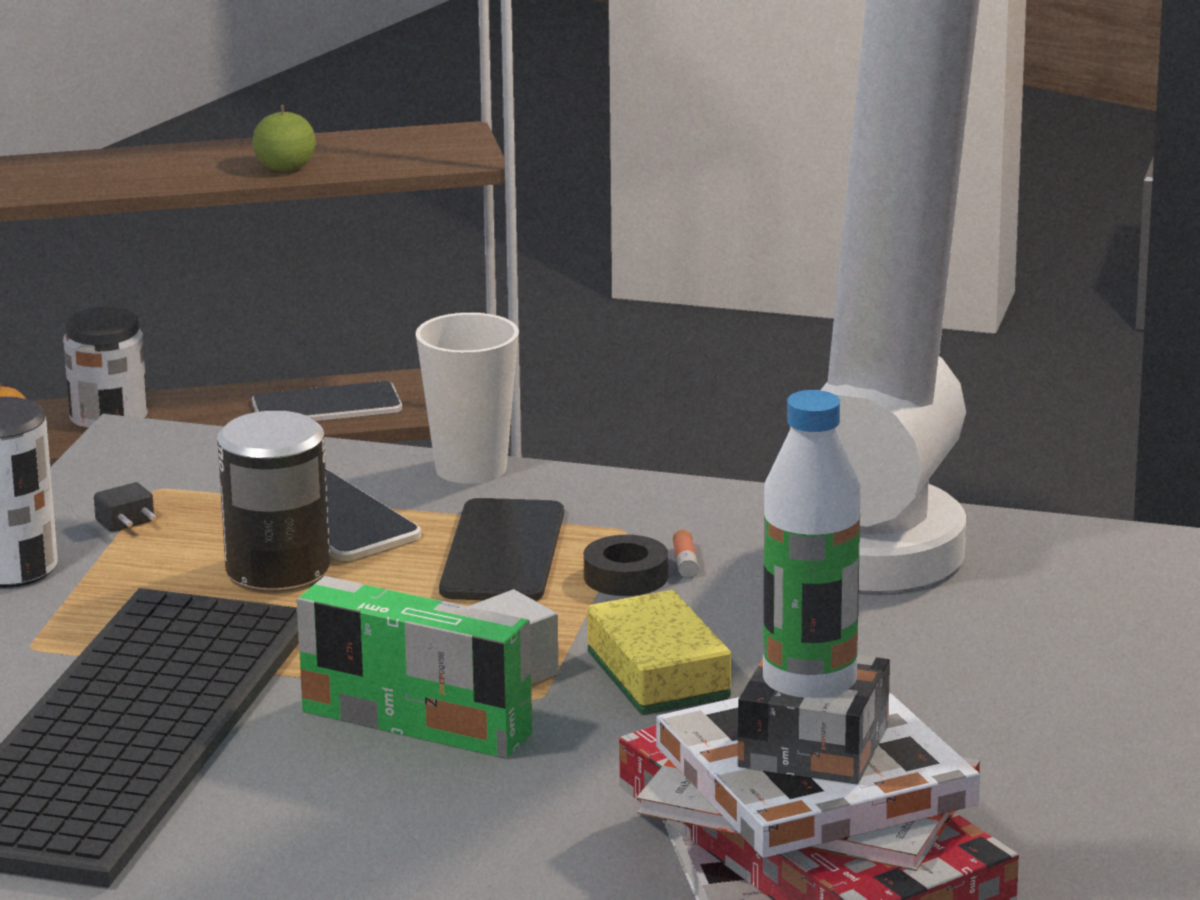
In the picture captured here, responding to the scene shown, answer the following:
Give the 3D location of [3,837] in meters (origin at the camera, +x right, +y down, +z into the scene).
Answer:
(-0.363, 0.236, 2.204)

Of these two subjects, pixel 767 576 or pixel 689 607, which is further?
pixel 689 607

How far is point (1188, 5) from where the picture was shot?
342.0cm

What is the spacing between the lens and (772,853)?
2.075m

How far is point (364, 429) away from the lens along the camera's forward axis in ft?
13.116

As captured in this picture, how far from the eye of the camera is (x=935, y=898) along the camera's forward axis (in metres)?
2.071

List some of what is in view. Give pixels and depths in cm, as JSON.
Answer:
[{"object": "plug", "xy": [124, 506], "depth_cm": 262.7}, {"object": "keyboard", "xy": [131, 729], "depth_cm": 232.8}]

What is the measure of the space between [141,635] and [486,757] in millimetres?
276

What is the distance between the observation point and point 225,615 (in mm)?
2471

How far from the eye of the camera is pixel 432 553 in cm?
259.4

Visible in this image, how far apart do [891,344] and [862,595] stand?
0.182 m

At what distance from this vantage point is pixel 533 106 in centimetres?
592.4

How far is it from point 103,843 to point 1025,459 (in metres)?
2.601

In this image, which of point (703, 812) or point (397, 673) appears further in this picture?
point (397, 673)

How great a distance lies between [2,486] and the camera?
2.515 meters

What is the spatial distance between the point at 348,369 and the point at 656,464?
0.524 m

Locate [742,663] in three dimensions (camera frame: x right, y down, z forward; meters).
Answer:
(0.096, 0.144, 2.436)

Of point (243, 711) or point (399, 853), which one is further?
point (243, 711)
